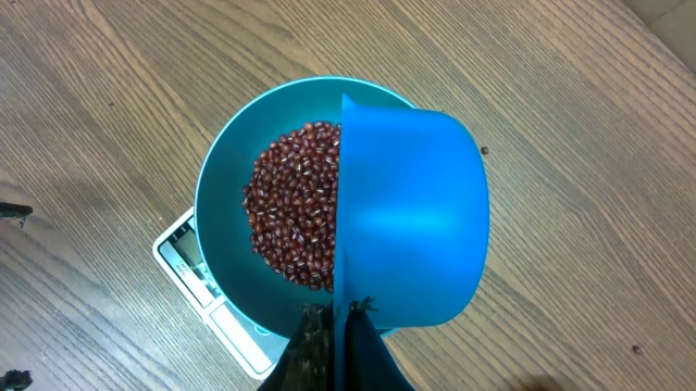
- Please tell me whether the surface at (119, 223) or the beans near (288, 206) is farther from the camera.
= surface at (119, 223)
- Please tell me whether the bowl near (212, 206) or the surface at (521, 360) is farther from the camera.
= surface at (521, 360)
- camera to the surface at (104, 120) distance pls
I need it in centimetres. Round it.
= 33
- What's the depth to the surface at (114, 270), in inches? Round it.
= 13
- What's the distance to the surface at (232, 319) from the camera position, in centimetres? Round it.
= 30
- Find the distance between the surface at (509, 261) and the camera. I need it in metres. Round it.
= 0.31
